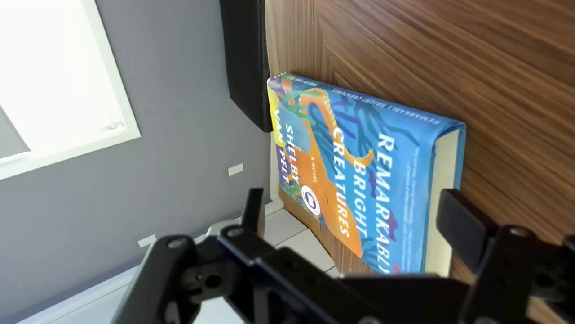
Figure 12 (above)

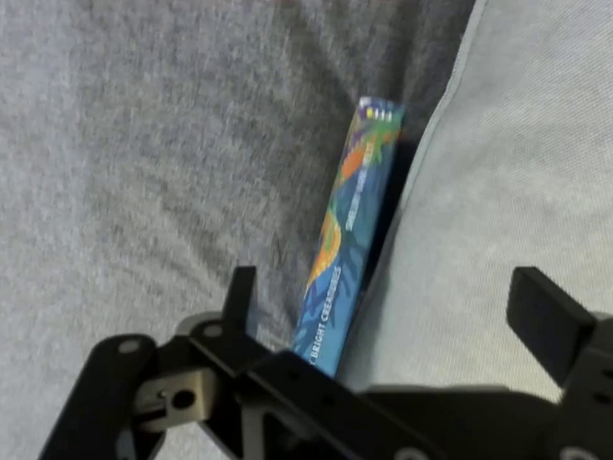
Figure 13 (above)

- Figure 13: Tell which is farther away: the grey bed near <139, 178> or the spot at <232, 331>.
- The grey bed near <139, 178> is farther.
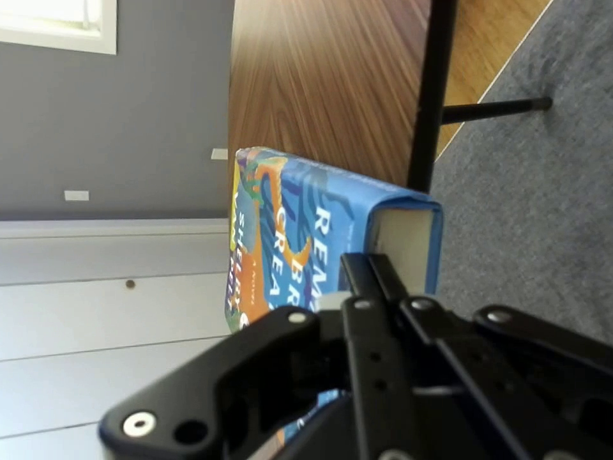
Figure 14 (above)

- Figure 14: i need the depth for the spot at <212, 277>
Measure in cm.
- I'd estimate 321.5 cm.
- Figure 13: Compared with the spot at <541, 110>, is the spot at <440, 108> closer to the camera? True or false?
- False
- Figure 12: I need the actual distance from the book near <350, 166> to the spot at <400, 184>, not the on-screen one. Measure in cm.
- It's about 5.8 cm.
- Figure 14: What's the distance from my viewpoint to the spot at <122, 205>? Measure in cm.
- Approximately 302.0 cm.
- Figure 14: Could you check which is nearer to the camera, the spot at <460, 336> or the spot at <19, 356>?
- That would be the spot at <460, 336>.
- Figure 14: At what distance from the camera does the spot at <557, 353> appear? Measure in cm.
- Roughly 10.8 cm.
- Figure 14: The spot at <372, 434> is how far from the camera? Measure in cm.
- Maybe 7.4 cm.
